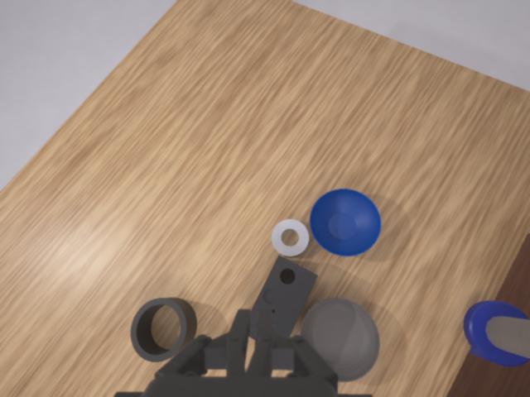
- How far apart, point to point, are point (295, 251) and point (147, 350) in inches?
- 11.5 in.
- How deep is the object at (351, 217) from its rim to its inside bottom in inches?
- 1.4 in.
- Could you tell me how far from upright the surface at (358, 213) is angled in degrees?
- 55°.
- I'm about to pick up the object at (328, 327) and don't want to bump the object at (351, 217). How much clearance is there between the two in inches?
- 2.5 in.
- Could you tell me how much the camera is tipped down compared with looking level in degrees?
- 70°.
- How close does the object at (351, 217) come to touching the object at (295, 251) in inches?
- 0.5 in.
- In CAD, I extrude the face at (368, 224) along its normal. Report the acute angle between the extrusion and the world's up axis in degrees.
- 41°.
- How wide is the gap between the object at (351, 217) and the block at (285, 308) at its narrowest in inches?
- 1.7 in.
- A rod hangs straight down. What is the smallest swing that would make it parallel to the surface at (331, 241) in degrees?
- 54°.
